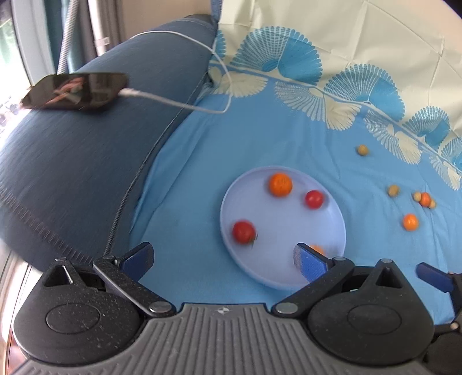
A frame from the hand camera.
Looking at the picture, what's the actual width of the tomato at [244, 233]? 3.1 cm
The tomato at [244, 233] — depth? 27.3 cm
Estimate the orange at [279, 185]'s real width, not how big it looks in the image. 3.8 cm
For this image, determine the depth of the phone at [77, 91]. 19.5 cm
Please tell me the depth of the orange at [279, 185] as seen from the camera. 32.6 cm
